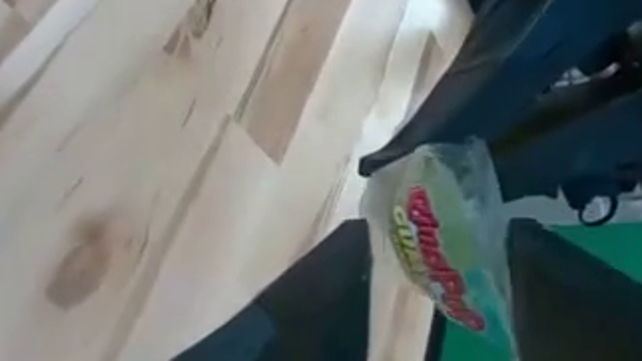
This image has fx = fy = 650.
Question: Given 20 inches, is the spot at [90, 238] nearer the camera than that?
Answer: yes

Question: Camera distance of the spot at [577, 348]?
Answer: approximately 3.0 inches

Question: Estimate depth: the spot at [290, 90].
Answer: approximately 14.0 inches

Question: how far the spot at [563, 268] from the spot at [290, 90]
Answer: approximately 11.1 inches

Question: Estimate the distance between the camera and the spot at [100, 238].
Answer: approximately 10.0 inches

Question: What is the distance between the camera and the spot at [563, 268]?
Answer: approximately 3.3 inches

